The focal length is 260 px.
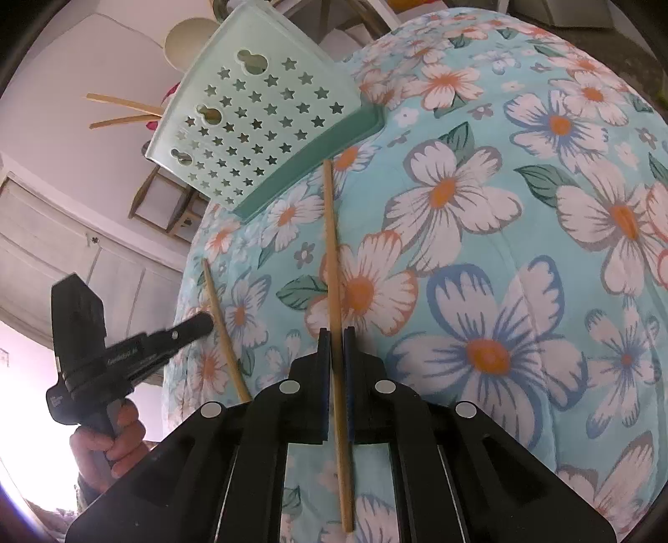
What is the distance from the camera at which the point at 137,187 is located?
1.208 m

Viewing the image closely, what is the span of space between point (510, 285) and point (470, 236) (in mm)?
27

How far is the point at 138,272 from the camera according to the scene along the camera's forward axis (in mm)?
1391

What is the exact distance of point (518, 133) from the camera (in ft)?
0.318

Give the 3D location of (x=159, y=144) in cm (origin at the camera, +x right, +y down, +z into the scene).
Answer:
(-17.1, -12.2, 17.3)

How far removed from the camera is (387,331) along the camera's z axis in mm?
106

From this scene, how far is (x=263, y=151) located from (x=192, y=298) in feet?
0.611

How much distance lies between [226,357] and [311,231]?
0.362 ft

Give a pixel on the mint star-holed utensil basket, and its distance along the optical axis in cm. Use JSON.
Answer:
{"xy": [259, 125], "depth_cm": 17.0}

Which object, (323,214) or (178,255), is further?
(178,255)

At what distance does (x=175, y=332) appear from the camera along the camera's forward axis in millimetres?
178

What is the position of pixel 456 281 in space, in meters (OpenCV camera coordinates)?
(0.045, 0.003, 0.094)

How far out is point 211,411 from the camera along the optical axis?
61 mm

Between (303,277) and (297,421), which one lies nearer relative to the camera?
(297,421)

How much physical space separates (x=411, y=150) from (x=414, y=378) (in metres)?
0.121

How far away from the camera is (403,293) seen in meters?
0.108

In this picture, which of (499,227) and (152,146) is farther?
(152,146)

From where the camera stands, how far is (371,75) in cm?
21.8
